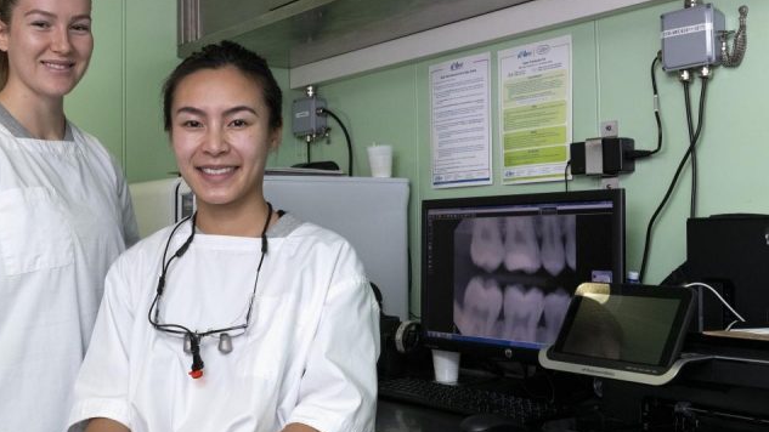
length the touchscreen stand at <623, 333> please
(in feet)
about 0.7 feet
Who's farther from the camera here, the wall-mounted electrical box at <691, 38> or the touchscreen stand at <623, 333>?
the wall-mounted electrical box
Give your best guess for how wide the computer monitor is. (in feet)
about 1.4 feet
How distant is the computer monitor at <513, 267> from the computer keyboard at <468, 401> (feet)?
about 0.9 feet
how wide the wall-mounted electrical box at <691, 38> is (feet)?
about 0.4 feet
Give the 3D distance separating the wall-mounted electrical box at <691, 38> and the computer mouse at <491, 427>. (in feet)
about 2.6 feet
